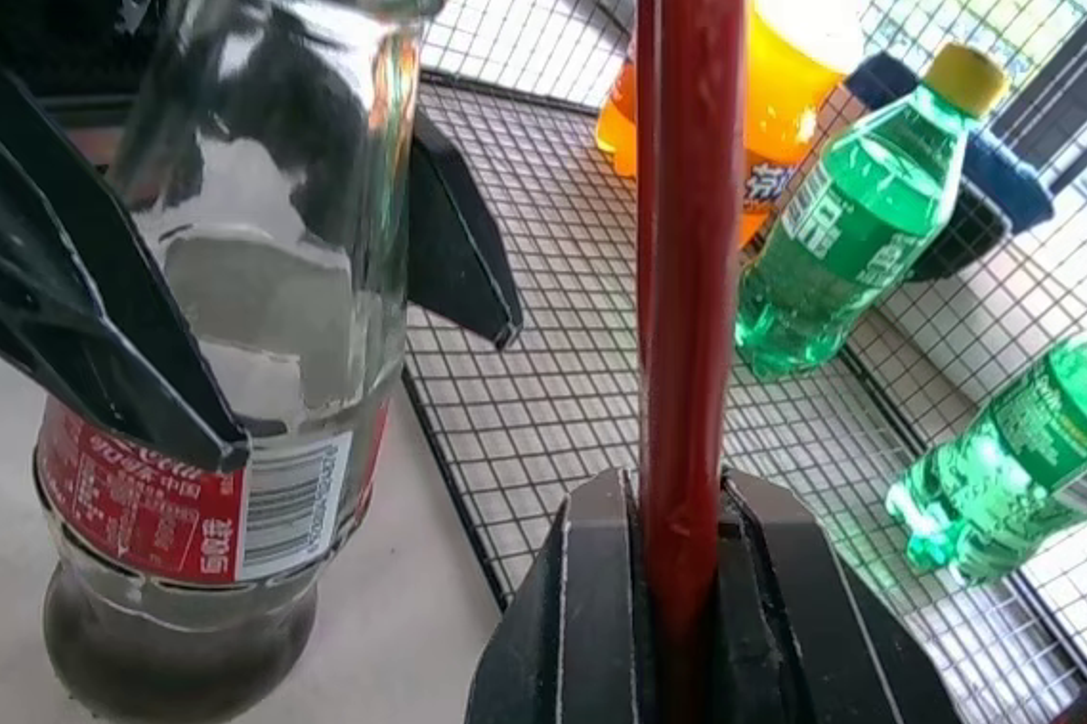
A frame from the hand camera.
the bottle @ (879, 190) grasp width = 2 inches
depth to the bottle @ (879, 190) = 11 inches
